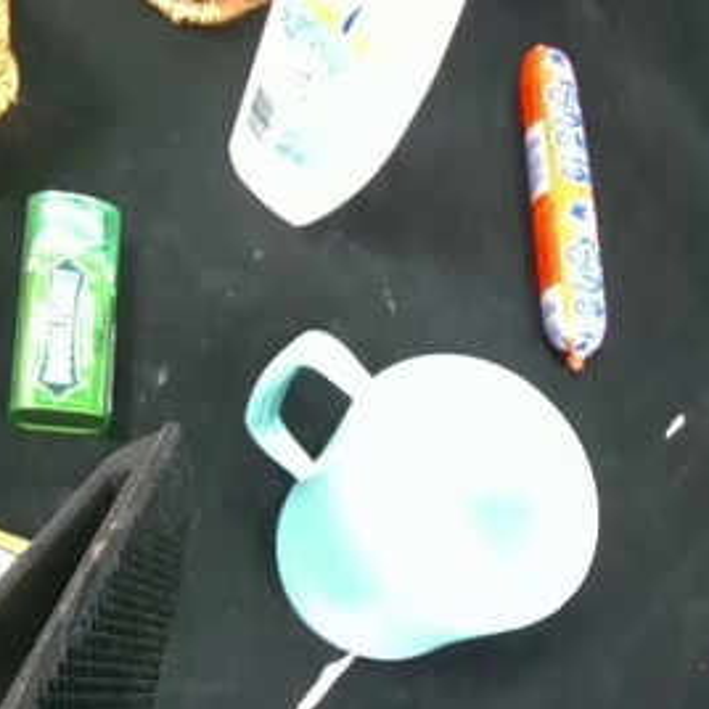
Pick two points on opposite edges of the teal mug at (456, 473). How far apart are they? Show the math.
True size ~ 9.9 cm
Edges: (281, 512), (581, 446)
Size in the image = sqrt((581 - 281)**2 + (512 - 446)**2) = 307 px
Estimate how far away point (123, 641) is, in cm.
9.2
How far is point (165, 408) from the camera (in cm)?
29.8
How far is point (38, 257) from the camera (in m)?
0.28
